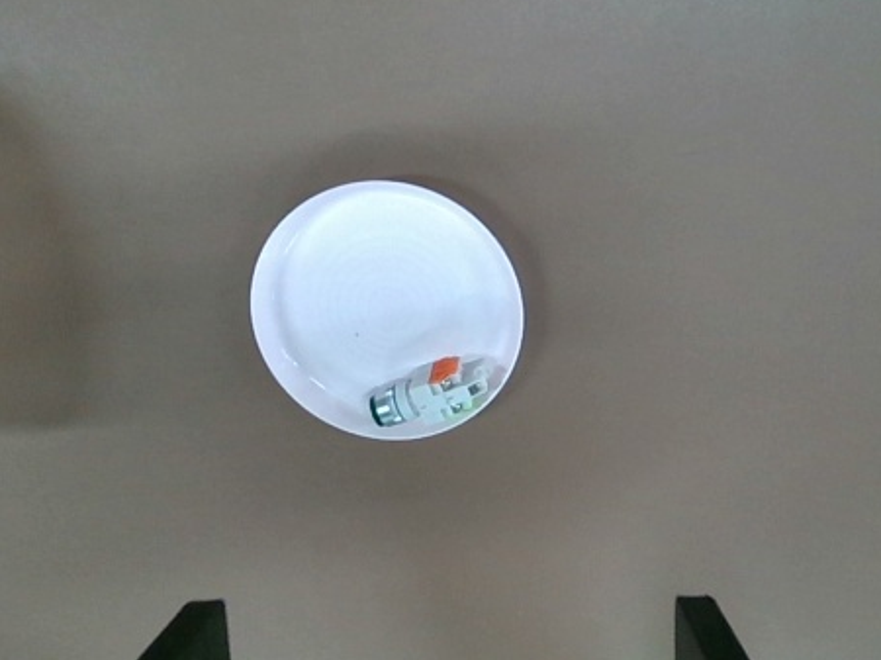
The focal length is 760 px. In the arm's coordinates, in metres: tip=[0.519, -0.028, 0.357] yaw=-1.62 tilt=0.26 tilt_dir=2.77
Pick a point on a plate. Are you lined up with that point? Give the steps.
Plate: pixel (382, 281)
Going straight down, the gripper lands at: (524, 232)
Offset right in the picture: about -0.095 m
Offset up in the picture: about -0.032 m
Picture right, in the arm's axes = (cos(yaw), sin(yaw)) = (cos(-1.62), sin(-1.62)) = (-0.049, -0.999)
Picture up, in the arm's axes = (-sin(yaw), cos(yaw)) = (0.999, -0.049)
Move = offset right * picture right + offset up * picture up = -0.095 * (-0.049, -0.999) + (-0.032) * (0.999, -0.049) = (-0.027, 0.096) m
Goal = tip + move = (0.519, -0.028) + (-0.027, 0.096) = (0.492, 0.068) m
Length of the move = sqrt((-0.027)^2 + 0.096^2) = 0.100 m
Lined up (within 0.02 m)? 0.100 >= 0.02, so no
